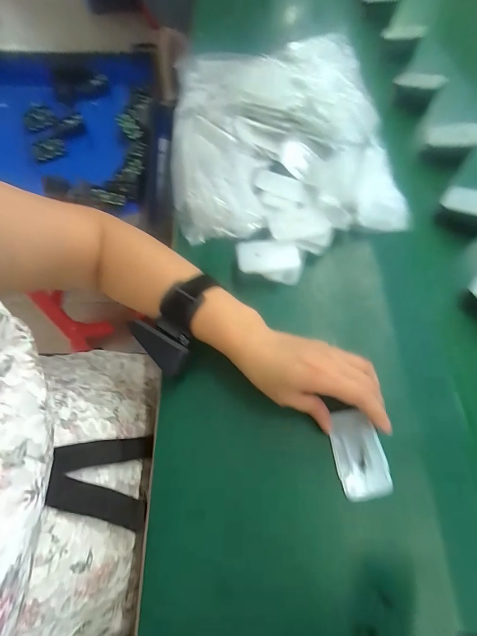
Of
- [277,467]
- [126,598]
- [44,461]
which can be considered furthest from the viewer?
[277,467]

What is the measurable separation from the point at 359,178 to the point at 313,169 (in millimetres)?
61

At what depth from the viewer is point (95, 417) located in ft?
1.065

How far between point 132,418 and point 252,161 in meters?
0.339

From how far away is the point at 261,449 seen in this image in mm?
430

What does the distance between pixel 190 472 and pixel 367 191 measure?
0.431 meters

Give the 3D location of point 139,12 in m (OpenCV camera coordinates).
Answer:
(-0.386, -1.203, 1.212)

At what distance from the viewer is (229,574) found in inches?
14.24

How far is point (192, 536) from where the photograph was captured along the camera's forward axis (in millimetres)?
388

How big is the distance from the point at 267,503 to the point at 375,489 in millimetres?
184

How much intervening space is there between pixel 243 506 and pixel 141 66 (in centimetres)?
89.7

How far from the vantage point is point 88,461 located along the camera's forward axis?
0.945ft

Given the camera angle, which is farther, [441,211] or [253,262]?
[441,211]

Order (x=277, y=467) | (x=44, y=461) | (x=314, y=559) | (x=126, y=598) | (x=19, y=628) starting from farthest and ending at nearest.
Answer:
1. (x=277, y=467)
2. (x=314, y=559)
3. (x=126, y=598)
4. (x=19, y=628)
5. (x=44, y=461)

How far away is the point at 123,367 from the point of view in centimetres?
44.6

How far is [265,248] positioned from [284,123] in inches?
7.22

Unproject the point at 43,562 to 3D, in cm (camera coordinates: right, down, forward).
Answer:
(-15.2, 19.1, 24.9)

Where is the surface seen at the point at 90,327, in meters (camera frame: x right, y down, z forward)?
(-0.426, 0.027, 0.908)

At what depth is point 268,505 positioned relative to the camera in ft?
1.318

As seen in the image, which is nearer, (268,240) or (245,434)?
(268,240)

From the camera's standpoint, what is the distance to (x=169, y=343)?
291 millimetres

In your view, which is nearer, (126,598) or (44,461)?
(44,461)

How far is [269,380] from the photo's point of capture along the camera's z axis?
0.265 m
